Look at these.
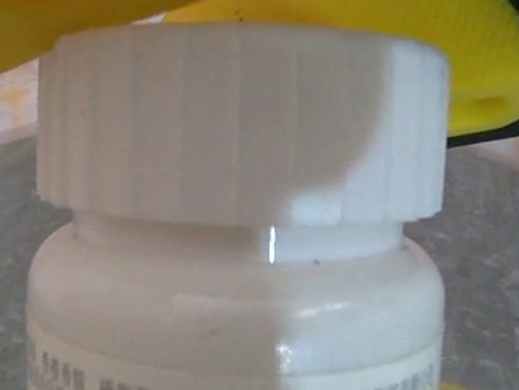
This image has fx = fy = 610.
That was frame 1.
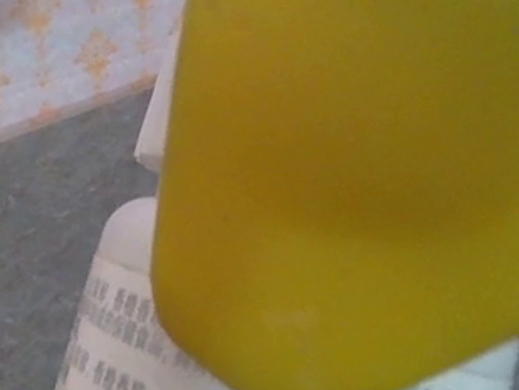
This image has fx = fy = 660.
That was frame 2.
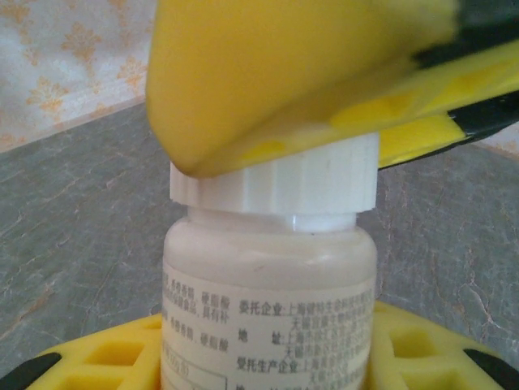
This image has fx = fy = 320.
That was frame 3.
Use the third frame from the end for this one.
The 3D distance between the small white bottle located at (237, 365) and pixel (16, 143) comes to 21 inches.
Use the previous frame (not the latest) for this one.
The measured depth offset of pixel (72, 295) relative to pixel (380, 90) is 15 inches.
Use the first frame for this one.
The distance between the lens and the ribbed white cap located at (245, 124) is 2 inches.
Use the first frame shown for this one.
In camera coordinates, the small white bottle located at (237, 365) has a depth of 2 inches.
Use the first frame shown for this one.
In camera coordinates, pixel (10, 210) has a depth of 17 inches.
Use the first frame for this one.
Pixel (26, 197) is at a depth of 18 inches.
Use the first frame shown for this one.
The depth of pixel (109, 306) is 2 inches.
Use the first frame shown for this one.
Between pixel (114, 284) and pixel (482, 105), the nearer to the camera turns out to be pixel (114, 284).
